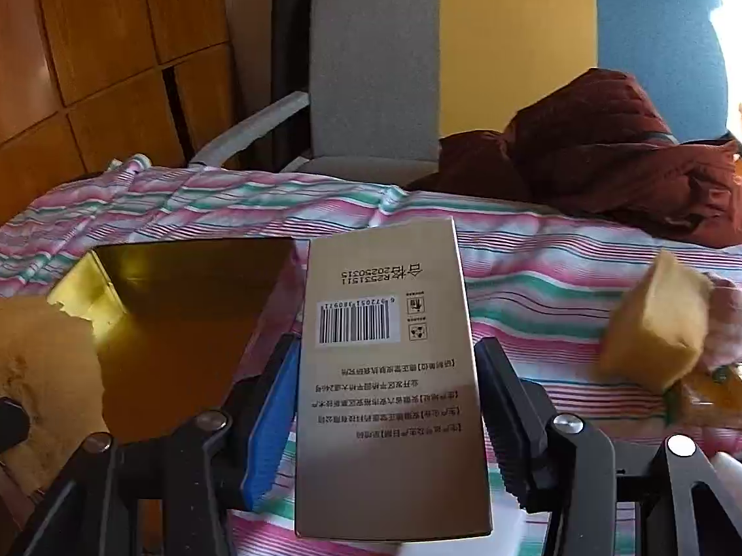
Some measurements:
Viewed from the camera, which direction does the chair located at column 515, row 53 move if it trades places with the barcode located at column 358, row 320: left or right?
left
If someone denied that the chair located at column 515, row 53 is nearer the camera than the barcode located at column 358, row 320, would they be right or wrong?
right
